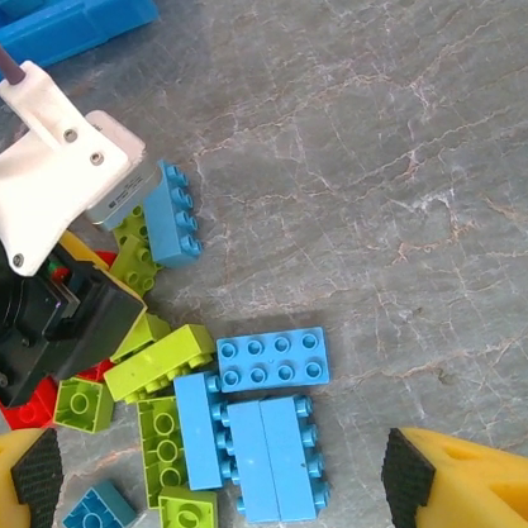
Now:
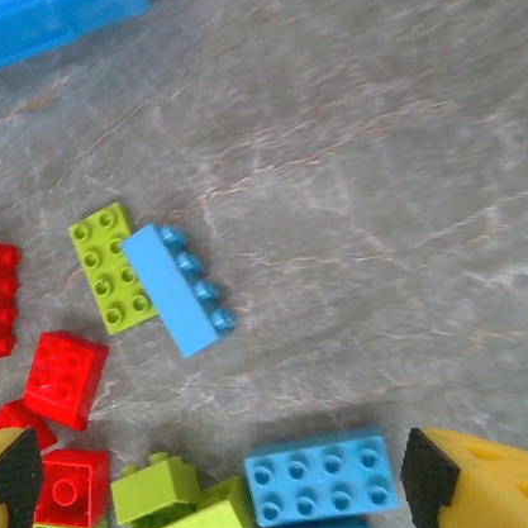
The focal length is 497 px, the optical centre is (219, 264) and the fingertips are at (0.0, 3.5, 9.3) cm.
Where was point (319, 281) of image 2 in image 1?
[281, 212]
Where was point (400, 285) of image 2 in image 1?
[342, 213]
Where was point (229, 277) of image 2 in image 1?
[214, 213]
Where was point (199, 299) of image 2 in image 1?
[178, 224]
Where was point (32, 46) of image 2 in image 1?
[73, 46]
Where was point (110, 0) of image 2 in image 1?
[130, 10]
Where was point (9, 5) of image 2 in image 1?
[58, 15]
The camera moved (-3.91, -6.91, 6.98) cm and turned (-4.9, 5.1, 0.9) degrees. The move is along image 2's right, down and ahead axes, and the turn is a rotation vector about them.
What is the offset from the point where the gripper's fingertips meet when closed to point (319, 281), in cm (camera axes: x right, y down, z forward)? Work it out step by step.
Same point in image 1: (281, 212)
Lens distortion: small
Without the rotation = (281, 212) rotated by (4.9, -5.1, -0.9) degrees = (236, 168)
Shift in y = 168 - 281 = -113 px
Pixels from centre = 168 - 264 = -96 px
Depth = (focal length * move down - pixels from centre * move ahead) / shift = (497 * (-6.91) - (-96) * 6.98) / (-113) = (-3434.27 - (-670.08)) / (-113) = -2764.19 / (-113) = 24.5 cm
Right of the camera = (x - centre x) * depth / focal length = (319 - 219) * 24.5 / 497 = 4.9 cm
Down from the camera = (y - centre y) * depth / focal length = (281 - 264) * 24.5 / 497 = 0.8 cm
From the fingertips = (right, down, depth) - fingertips = (4.9, 0.8, 24.5) - (0.0, 3.5, 9.3) = (4.9, -2.7, 15.2) cm
Would the fingertips close on that exact spot? no
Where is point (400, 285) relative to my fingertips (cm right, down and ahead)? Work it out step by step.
Same point in image 1: (342, 213)
Lens distortion: small
Without the rotation = (342, 213) rotated by (4.9, -5.1, -0.9) degrees = (296, 169)
Shift in y = 169 - 285 = -116 px
Pixels from centre = 169 - 264 = -95 px
Depth = (focal length * move down - pixels from centre * move ahead) / shift = (497 * (-6.91) - (-95) * 6.98) / (-116) = (-3434.27 - (-663.1)) / (-116) = -2771.17 / (-116) = 23.9 cm
Right of the camera = (x - centre x) * depth / focal length = (400 - 219) * 23.9 / 497 = 8.7 cm
Down from the camera = (y - centre y) * depth / focal length = (285 - 264) * 23.9 / 497 = 1.0 cm
From the fingertips = (right, down, depth) - fingertips = (8.7, 1.0, 23.9) - (0.0, 3.5, 9.3) = (8.7, -2.5, 14.6) cm
Would the fingertips close on that exact spot? no
